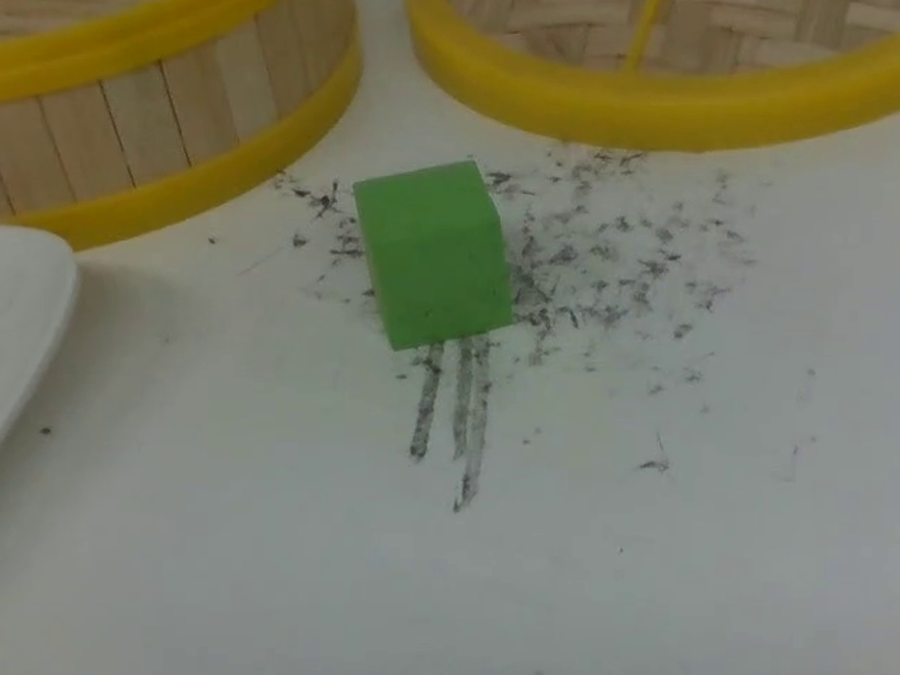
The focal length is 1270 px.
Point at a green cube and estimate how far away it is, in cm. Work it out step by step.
Location: (431, 225)
Opposite edges: (419, 170), (453, 338)
Apparent span = sqrt((453 - 419)**2 + (338 - 170)**2) = 171 px
Actual span ~ 4.7 cm
Depth = focal length * actual span / apparent span = 1270 * 4.7 / 171 = 34.9 cm
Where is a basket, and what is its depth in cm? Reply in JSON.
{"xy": [62, 80], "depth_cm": 36.6}
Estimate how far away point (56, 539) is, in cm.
30.8
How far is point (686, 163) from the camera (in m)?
0.407
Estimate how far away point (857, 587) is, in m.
0.276
